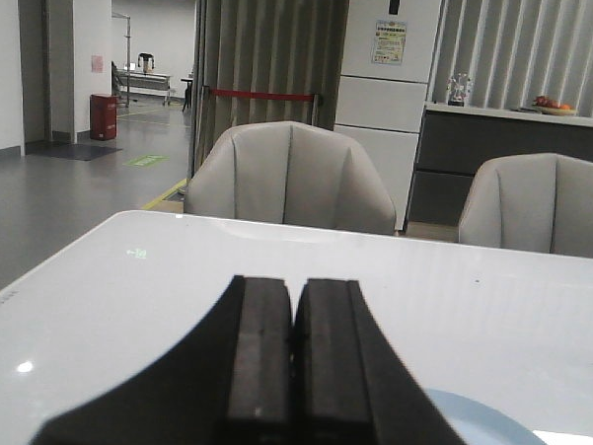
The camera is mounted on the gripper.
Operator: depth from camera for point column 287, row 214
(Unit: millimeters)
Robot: It's 1255 millimeters away.
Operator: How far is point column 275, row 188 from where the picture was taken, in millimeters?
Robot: Its depth is about 1242 millimeters.
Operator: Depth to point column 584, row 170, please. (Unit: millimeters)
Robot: About 1128 millimeters from the camera.
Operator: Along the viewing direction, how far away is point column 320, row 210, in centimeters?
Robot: Its depth is about 122.7 centimeters.
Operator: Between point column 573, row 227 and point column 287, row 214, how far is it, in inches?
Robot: Around 26.5 inches, point to point.
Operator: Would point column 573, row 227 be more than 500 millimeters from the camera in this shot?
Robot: yes
